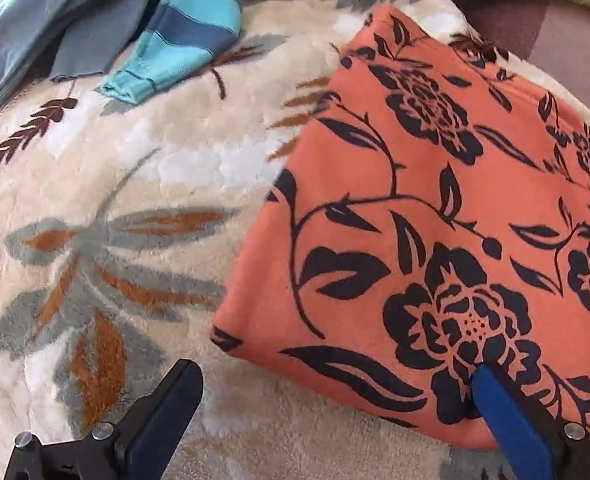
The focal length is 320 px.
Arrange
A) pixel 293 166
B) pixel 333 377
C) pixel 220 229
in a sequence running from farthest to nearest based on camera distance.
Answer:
pixel 220 229 > pixel 293 166 > pixel 333 377

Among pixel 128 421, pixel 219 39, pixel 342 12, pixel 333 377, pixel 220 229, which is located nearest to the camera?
pixel 128 421

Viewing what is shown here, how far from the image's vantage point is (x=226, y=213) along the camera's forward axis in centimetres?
15.8

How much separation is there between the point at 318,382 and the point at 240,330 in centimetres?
3.1

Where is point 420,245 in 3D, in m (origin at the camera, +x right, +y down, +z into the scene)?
(0.049, 0.001, 0.118)

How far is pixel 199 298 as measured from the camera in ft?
0.45

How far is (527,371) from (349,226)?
0.304 ft

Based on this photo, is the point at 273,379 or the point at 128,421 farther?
the point at 273,379

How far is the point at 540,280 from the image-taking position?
117mm

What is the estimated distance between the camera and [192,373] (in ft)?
0.33

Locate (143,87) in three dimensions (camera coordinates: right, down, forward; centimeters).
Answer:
(-11.7, -11.6, 20.5)

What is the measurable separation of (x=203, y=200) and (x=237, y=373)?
0.286 ft

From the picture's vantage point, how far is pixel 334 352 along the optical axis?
0.320ft

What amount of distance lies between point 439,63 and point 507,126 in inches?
2.59

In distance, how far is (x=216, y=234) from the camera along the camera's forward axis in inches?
6.01

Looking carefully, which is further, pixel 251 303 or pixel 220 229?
pixel 220 229

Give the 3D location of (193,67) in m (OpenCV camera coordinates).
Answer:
(-0.083, -0.136, 0.220)

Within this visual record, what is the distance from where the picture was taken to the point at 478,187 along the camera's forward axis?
147 mm

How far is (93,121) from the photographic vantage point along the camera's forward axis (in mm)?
202

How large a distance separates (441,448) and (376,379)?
5.8 cm

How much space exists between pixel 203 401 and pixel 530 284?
5.94 inches

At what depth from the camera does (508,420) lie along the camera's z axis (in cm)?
6.8

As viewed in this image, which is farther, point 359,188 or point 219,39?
point 219,39
